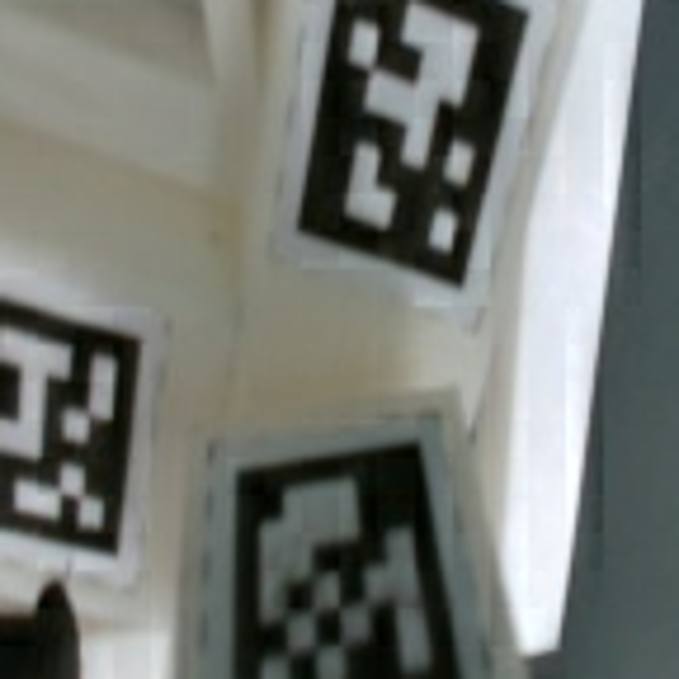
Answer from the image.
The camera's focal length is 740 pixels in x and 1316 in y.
[request] What is the distance between the camera and the spot at column 87, row 205?
a) 37.2 centimetres b) 79.0 centimetres c) 8.3 centimetres d) 17.5 centimetres
[reply] c
[request] Depth-wise, the spot at column 620, row 676 or the spot at column 40, row 445: which comes first?
a) the spot at column 40, row 445 b) the spot at column 620, row 676
[reply] a
[request] ok so the spot at column 634, row 629 and the spot at column 157, row 370, which one is further away from the camera in this shot
a) the spot at column 634, row 629 b) the spot at column 157, row 370
[reply] a
